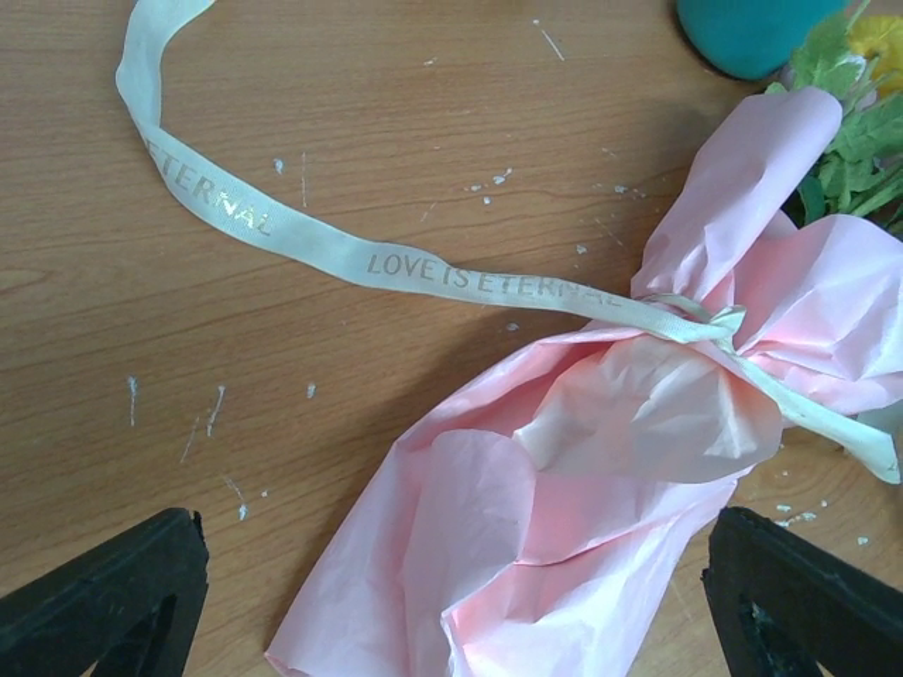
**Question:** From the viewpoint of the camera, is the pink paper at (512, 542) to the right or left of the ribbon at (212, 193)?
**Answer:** right

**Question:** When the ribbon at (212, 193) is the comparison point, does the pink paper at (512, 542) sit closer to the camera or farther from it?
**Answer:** closer

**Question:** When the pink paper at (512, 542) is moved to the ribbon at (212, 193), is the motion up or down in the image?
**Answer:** up

